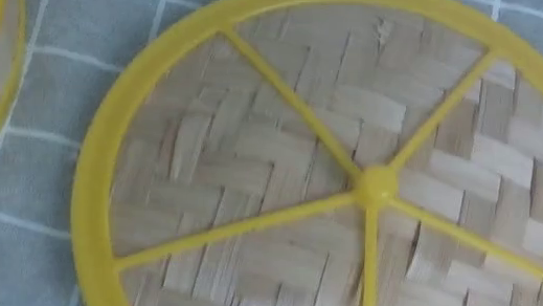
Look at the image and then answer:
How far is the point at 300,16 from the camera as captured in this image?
0.405 meters

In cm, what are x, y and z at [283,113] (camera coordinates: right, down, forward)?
(0.4, -1.5, 37.4)

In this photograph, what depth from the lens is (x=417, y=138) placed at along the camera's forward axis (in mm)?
373

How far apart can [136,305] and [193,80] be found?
9.5 cm

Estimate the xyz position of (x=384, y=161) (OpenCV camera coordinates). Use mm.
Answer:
(43, 4, 366)

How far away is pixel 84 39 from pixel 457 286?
0.622ft

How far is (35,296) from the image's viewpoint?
365 mm

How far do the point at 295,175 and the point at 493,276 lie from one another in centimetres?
8.4

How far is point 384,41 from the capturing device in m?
0.400

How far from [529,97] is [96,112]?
0.586 feet

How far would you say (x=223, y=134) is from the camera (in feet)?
1.212

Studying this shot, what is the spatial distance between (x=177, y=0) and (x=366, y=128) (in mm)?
112

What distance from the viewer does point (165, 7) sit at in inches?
16.71

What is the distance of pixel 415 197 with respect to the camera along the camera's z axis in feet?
1.189

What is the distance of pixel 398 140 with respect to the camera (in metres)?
0.373

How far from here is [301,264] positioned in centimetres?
34.9

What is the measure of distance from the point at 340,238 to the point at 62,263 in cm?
11.1

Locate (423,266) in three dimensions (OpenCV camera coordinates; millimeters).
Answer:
(56, 42, 353)
